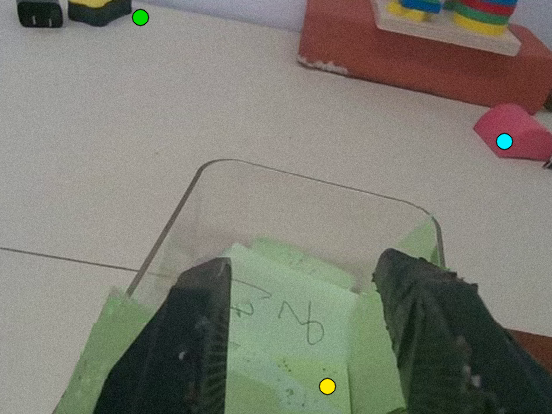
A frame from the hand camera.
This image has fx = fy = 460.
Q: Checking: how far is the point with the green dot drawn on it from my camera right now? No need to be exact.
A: About 54 cm
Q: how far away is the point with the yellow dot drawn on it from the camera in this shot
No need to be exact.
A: About 18 cm
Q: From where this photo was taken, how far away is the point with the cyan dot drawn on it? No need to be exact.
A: About 39 cm
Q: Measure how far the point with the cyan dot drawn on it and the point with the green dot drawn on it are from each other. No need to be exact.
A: About 41 cm
